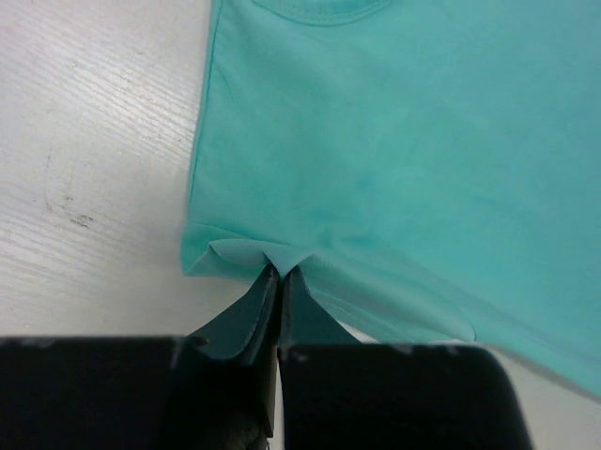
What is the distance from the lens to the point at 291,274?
0.128 m

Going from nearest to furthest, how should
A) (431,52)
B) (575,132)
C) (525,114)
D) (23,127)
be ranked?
(23,127), (431,52), (525,114), (575,132)

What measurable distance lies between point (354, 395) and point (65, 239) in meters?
0.191

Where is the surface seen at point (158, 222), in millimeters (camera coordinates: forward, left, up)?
(194, 74, 3)

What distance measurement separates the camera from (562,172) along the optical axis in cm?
29.4

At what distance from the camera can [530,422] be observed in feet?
1.083

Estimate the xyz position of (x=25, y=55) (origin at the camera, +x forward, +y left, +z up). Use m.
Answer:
(0.163, 0.122, 0.078)

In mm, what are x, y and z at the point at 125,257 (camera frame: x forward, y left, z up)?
(190, 90, -15)

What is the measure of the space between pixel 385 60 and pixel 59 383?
23.5cm

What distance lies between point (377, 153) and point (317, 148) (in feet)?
0.131

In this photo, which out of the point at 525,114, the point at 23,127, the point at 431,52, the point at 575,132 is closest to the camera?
the point at 23,127

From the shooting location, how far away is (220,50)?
189 mm

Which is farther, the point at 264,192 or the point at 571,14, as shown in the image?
the point at 571,14

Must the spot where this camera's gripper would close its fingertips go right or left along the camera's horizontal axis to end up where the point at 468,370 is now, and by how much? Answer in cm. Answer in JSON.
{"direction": "right", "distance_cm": 2.0}

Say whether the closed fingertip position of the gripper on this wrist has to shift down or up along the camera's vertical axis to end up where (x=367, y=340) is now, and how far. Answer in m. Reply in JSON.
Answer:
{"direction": "down", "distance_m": 0.057}

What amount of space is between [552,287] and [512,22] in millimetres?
212

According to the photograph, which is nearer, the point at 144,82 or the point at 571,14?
the point at 144,82

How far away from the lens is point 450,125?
24.6 cm

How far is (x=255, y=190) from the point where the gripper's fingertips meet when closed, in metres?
0.070

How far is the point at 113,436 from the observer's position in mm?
28

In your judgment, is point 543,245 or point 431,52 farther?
point 543,245

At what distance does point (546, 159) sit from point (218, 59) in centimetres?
25.6

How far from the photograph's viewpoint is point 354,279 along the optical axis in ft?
0.728

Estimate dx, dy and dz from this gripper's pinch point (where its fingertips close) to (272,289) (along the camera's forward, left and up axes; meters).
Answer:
(-0.036, 0.003, -0.001)

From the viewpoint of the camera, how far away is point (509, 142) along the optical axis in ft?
0.882

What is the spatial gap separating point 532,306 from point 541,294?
1.3 cm

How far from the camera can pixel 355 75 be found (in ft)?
0.707
